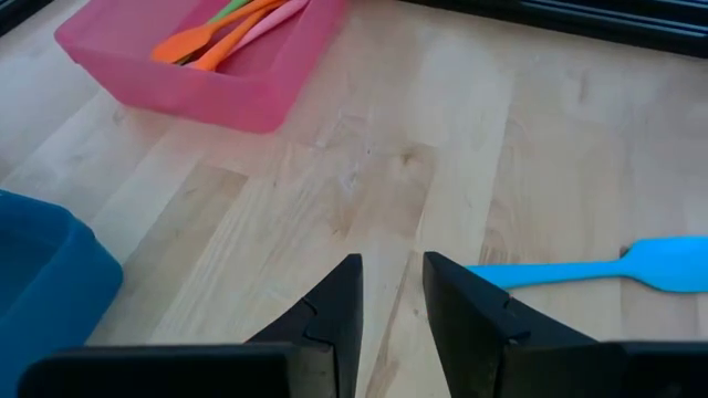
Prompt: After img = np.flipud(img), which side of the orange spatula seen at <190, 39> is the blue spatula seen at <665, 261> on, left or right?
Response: right

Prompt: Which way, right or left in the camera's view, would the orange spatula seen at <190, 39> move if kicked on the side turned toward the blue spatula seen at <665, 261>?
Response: left

